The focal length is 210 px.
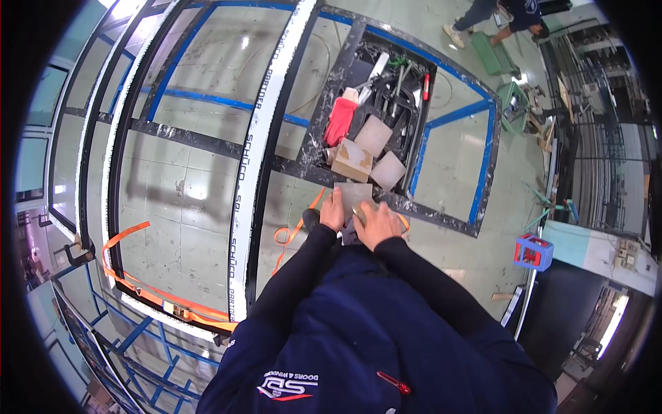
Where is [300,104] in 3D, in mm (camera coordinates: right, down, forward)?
(-251, -632, 1186)

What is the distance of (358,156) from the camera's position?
1.906ft

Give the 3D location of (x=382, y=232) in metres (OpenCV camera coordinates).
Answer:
(0.095, 0.059, 0.482)

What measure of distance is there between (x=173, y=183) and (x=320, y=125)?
1.291m

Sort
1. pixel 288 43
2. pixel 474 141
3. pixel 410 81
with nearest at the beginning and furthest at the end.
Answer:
pixel 288 43, pixel 410 81, pixel 474 141

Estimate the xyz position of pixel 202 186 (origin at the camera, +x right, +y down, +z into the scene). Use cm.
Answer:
(-93.6, -14.0, 120.6)

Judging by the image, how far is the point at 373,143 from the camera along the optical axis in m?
0.620

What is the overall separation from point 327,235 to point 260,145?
269 millimetres

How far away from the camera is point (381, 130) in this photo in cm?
61.7

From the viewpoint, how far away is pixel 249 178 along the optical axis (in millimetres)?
476

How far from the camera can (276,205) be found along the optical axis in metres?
1.291

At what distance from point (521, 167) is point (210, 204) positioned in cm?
295.3

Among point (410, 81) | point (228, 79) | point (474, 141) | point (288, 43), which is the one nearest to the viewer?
point (288, 43)

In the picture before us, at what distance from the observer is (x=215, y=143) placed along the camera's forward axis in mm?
496

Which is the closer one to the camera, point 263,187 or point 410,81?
point 263,187

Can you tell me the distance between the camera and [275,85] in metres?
0.456

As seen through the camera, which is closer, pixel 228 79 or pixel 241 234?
pixel 241 234

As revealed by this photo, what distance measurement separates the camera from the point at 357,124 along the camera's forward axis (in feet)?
2.021

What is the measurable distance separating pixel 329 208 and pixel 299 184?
84.5 centimetres

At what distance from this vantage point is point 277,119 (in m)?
0.485

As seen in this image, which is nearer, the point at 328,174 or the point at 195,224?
the point at 328,174

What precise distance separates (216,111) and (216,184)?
1.654 feet

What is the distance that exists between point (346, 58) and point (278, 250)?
3.859 feet
